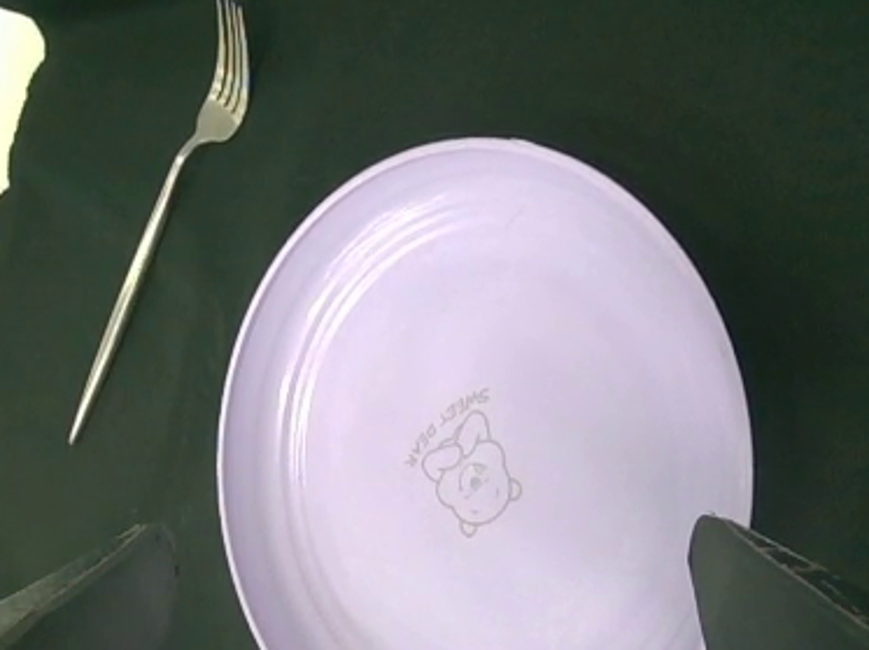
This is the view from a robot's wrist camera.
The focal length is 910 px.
**Question:** Give me the fingertip distance to the fork handle located at (122, 311).
**Answer:** Approx. 316 millimeters.

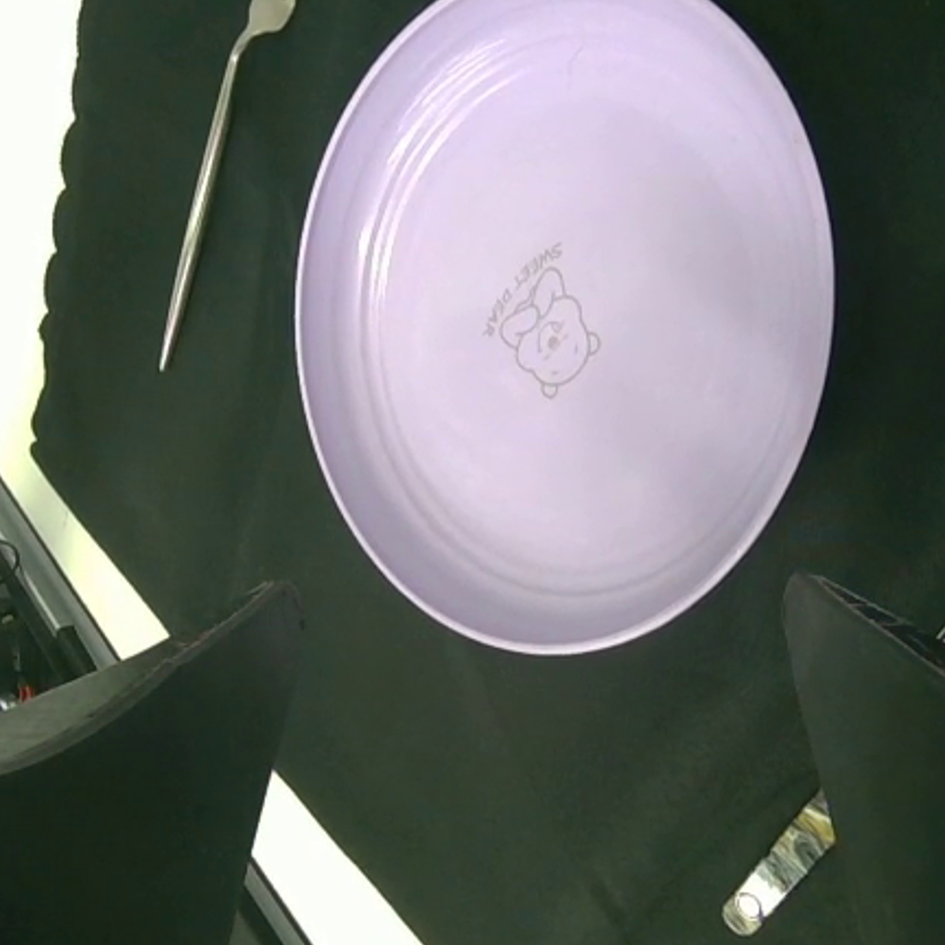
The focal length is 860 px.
**Question:** Give me the fingertip distance to the purple plate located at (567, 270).
**Answer:** Approx. 158 millimeters.

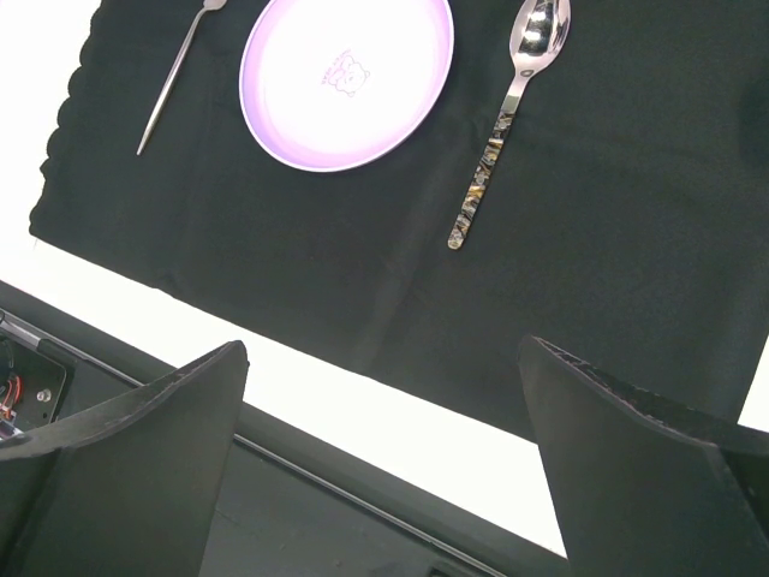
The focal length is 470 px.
**Question:** Give me the fingertip distance to the purple plate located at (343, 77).
**Answer:** Approx. 346 millimeters.

